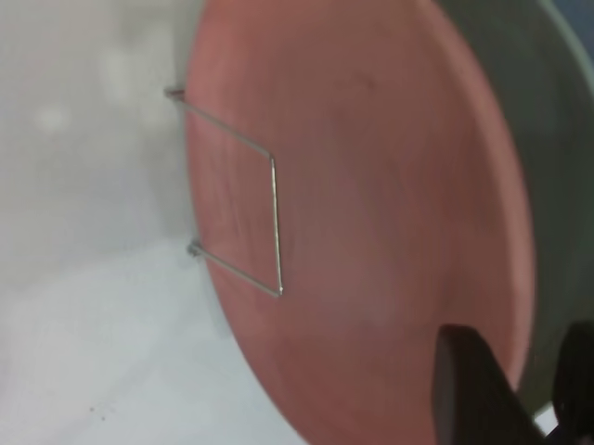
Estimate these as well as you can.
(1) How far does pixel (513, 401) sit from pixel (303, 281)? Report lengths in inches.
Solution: Around 6 inches
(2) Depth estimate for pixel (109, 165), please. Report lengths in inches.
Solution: Around 11 inches
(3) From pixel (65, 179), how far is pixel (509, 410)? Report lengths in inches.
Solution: Around 9 inches
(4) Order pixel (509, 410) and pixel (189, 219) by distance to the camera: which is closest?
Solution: Pixel (509, 410)
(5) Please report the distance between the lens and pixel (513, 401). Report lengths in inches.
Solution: Around 4 inches
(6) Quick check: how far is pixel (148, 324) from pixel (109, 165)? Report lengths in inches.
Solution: Around 4 inches
